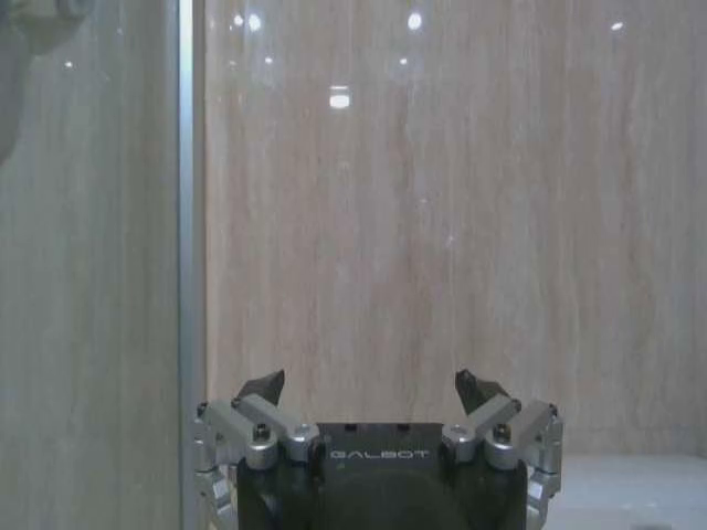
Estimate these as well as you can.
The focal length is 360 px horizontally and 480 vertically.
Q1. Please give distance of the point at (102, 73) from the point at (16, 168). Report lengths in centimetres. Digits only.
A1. 18.0

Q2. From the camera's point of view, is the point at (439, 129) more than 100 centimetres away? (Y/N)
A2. N

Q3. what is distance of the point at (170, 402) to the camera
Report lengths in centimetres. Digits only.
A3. 56.5

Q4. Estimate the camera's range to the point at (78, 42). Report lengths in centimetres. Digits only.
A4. 60.1

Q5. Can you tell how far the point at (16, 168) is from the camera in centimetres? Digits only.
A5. 58.4

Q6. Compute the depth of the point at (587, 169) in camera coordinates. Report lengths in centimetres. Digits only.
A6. 64.1

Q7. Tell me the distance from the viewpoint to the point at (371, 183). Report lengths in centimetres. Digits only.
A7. 64.7

